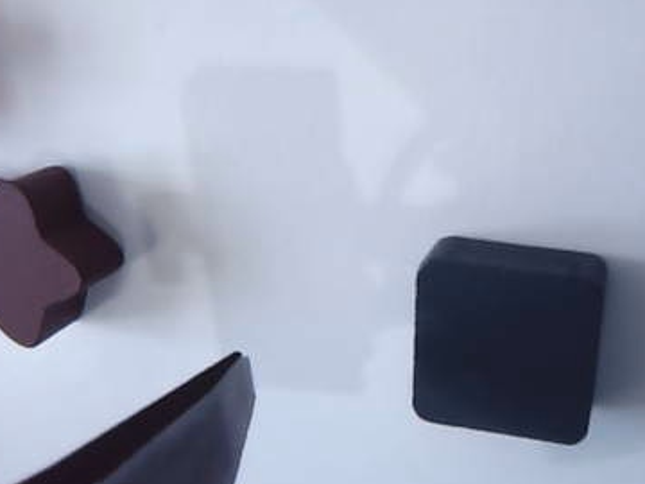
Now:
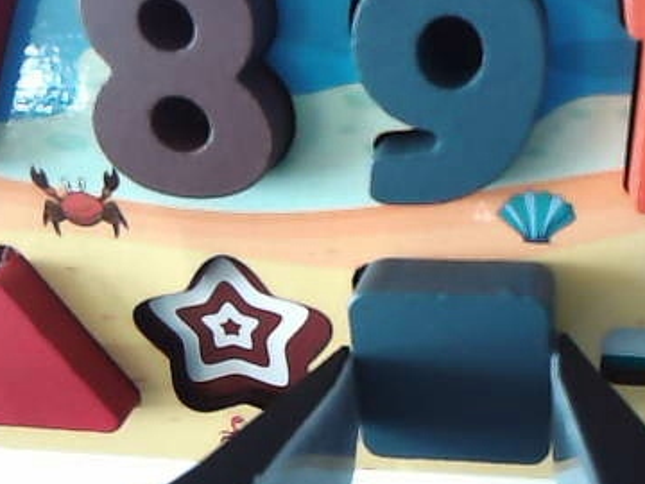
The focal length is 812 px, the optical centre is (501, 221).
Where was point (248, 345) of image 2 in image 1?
out of view
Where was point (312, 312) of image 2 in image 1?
out of view
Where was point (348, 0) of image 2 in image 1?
out of view
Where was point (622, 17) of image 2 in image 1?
out of view
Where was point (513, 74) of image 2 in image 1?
out of view
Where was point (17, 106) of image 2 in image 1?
out of view
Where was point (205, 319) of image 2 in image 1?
out of view
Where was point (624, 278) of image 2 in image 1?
out of view
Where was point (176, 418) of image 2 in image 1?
out of view
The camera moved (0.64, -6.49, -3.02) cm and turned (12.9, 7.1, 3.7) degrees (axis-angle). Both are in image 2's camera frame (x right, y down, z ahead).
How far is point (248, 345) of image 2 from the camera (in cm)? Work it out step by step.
Match in image 1: out of view, so can't triangulate
Depth by eye ≈ 14.8 cm
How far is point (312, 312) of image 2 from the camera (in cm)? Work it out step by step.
Match in image 1: out of view, so can't triangulate
Depth by eye ≈ 14.4 cm
